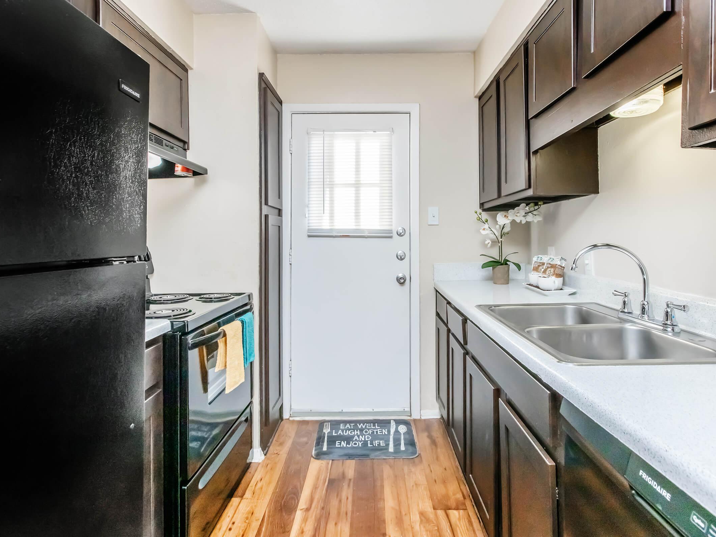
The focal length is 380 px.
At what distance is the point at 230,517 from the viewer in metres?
1.61

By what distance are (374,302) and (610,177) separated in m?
1.44

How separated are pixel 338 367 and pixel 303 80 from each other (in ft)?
6.24

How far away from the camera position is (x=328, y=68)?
2479 mm

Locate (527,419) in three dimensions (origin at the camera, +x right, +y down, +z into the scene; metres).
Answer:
(0.45, 0.40, 1.02)

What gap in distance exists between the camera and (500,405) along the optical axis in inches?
48.7

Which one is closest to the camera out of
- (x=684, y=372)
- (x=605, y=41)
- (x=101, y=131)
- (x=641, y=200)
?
(x=101, y=131)

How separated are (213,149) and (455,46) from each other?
63.9 inches

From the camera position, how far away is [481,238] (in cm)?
253

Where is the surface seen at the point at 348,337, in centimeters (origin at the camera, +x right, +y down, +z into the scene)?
(-7, 46, 252)

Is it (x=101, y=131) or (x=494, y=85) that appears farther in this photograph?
(x=494, y=85)

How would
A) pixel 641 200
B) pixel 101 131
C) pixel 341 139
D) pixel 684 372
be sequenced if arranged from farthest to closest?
pixel 341 139
pixel 641 200
pixel 684 372
pixel 101 131

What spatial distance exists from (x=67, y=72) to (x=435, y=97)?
2302 mm

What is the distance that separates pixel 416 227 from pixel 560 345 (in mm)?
1314

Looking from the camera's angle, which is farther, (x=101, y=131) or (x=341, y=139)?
(x=341, y=139)

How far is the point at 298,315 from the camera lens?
2.51 meters

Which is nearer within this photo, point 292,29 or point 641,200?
point 641,200

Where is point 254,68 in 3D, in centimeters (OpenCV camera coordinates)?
(-55, -107, 203)

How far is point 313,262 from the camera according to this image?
250cm

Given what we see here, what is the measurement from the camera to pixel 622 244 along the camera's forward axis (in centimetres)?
162

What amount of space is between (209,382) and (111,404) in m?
0.84

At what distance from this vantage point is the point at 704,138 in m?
0.76

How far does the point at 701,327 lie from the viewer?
1.17m
